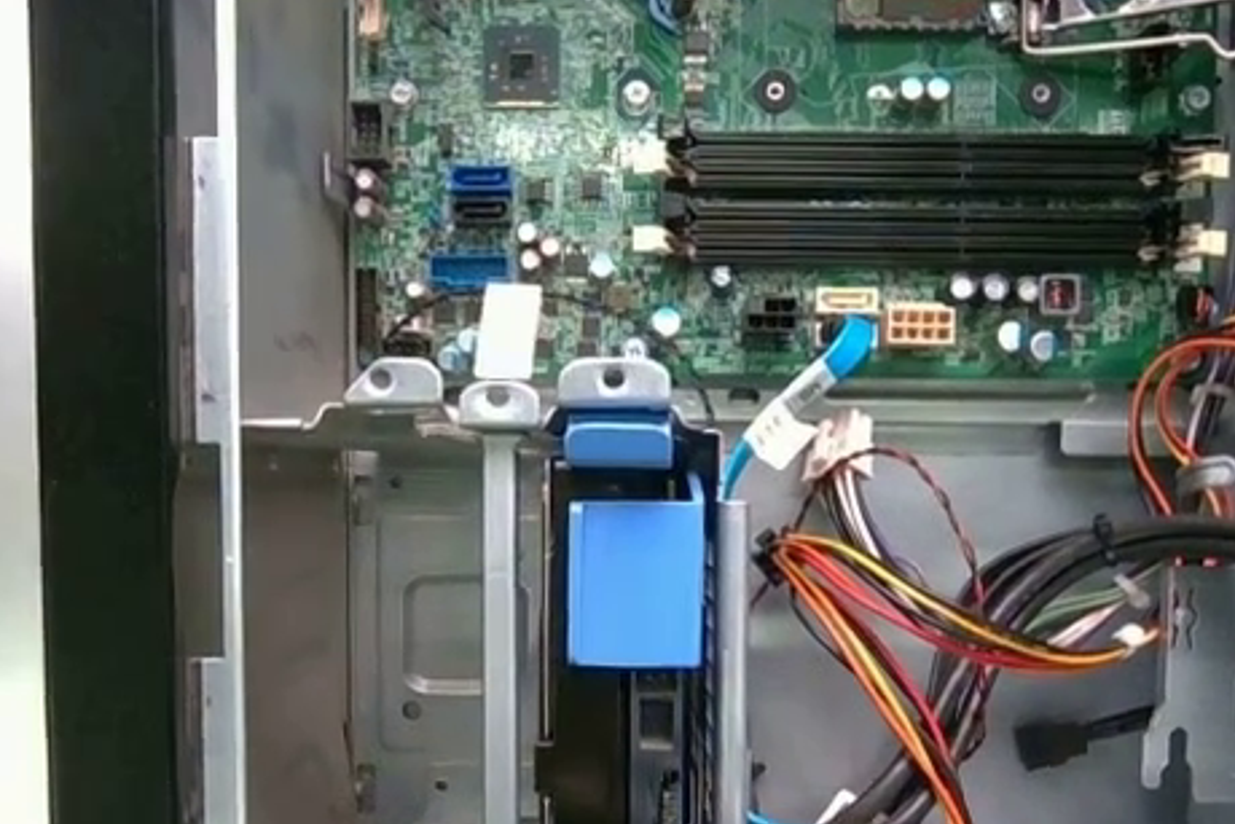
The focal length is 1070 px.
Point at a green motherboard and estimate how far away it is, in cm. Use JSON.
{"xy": [543, 38], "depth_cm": 29.8}
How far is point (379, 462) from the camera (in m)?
0.321
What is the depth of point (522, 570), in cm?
17.3
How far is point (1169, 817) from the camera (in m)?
0.324
